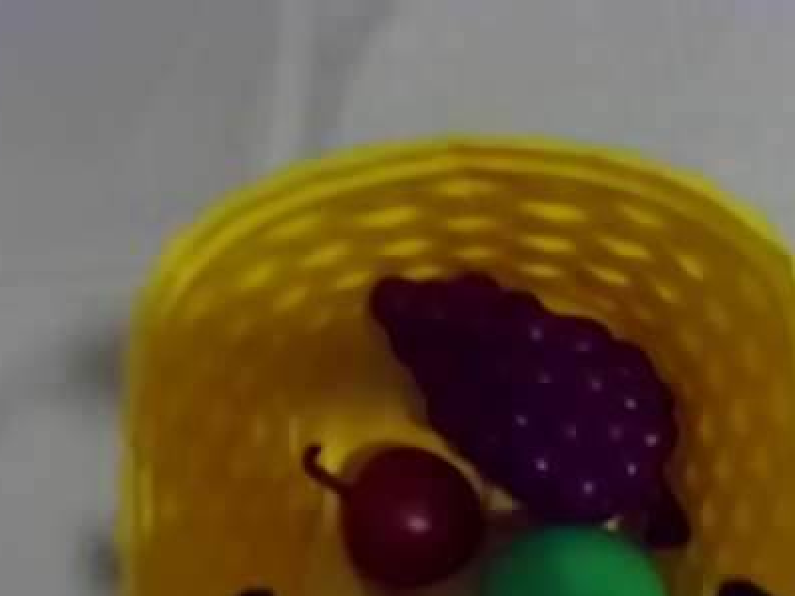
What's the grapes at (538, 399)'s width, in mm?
Maybe 66 mm.
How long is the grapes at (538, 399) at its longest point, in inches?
Roughly 5.1 in at its longest.
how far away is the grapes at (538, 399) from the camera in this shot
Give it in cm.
It's roughly 25.7 cm from the lens.
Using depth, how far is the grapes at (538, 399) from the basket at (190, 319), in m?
roughly 0.116 m
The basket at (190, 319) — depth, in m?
Maybe 0.223 m.
